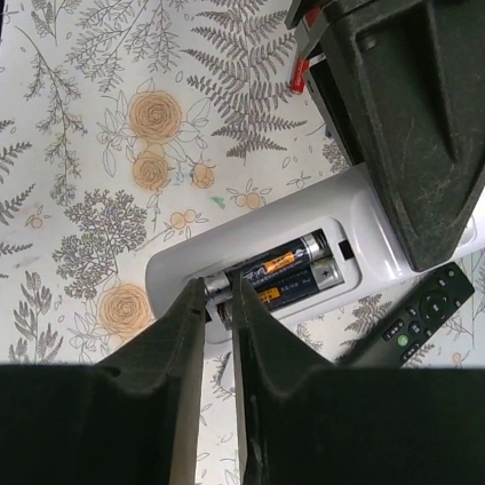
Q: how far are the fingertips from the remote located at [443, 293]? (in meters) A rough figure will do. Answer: 0.29 m, roughly.
